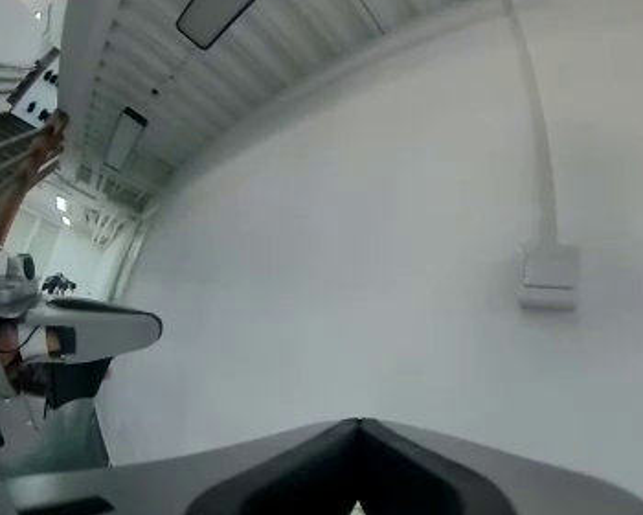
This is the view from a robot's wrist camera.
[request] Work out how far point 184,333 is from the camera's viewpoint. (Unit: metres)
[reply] ~1.123 metres
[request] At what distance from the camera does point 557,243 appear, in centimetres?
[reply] ~31.1 centimetres
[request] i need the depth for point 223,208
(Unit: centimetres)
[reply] ~136.8 centimetres
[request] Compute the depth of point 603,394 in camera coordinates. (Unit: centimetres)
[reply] ~21.9 centimetres
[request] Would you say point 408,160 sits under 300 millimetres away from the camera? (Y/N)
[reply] N
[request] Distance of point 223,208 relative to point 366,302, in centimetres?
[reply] ~105.6 centimetres
